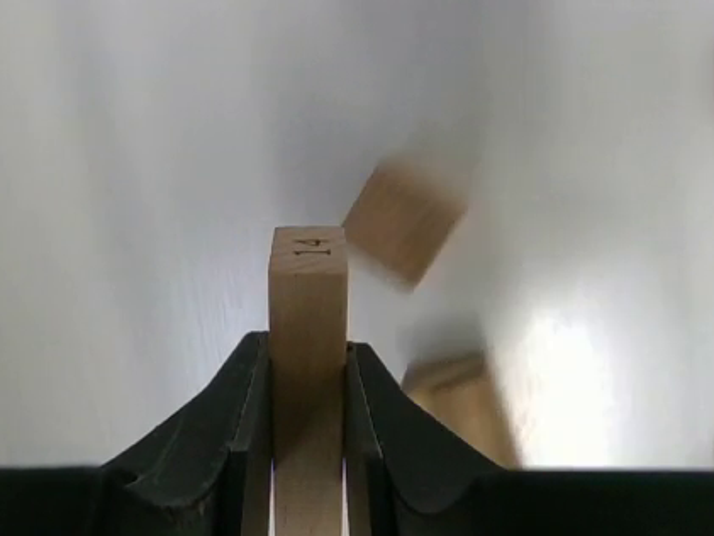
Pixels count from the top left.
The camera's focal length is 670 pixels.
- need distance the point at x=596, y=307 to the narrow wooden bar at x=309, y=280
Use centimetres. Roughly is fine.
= 14
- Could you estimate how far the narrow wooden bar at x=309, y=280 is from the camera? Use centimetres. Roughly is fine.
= 12
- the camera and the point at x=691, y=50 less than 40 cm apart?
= yes
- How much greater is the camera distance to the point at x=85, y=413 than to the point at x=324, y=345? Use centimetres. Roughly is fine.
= 15
